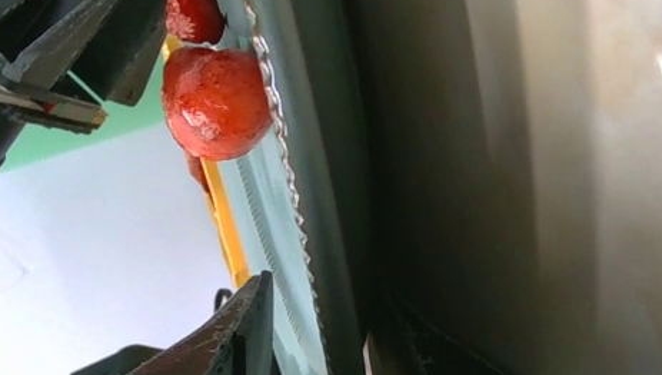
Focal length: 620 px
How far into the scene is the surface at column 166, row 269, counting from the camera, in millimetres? 746 millimetres.
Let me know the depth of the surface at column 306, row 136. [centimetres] 10.1 centimetres.
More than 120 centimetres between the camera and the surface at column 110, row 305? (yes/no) No.
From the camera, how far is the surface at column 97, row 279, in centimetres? 72.5 centimetres.
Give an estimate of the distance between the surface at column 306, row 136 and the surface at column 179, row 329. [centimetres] 70.6 centimetres.
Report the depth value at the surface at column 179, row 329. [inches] 29.8 inches.
